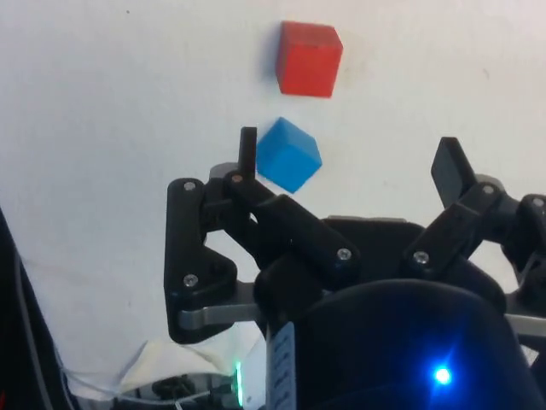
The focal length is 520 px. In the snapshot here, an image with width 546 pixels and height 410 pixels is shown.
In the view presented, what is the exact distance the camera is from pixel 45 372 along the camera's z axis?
0.800 m

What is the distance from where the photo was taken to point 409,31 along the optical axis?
504mm

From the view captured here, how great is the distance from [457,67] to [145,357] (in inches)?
23.81

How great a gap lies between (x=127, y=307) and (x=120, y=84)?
34.8 centimetres

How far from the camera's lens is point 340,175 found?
61.5 cm

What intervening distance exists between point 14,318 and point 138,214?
0.860 ft

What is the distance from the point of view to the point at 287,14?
48.2 cm

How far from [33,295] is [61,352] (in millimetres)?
134

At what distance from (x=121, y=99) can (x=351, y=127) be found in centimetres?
24.4

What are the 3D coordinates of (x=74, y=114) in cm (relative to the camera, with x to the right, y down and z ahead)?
(-20.3, -10.1, 53.1)

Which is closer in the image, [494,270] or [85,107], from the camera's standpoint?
[85,107]

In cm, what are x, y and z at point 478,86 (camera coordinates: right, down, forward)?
(21.4, -13.4, 55.1)

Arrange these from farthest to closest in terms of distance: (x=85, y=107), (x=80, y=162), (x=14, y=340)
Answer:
1. (x=14, y=340)
2. (x=80, y=162)
3. (x=85, y=107)

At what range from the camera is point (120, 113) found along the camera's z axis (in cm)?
53.5

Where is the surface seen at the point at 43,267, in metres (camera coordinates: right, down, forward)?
(-0.296, 0.068, 0.670)

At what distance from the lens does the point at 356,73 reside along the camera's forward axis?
1.733ft

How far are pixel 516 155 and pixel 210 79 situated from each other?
37.1cm

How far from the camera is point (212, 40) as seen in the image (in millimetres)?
493

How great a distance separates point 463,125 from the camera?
58.3cm

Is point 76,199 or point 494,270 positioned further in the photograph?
point 494,270

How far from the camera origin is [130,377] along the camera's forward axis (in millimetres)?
838

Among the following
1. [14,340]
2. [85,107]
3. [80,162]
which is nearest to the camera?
[85,107]

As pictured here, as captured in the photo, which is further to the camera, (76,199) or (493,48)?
(76,199)
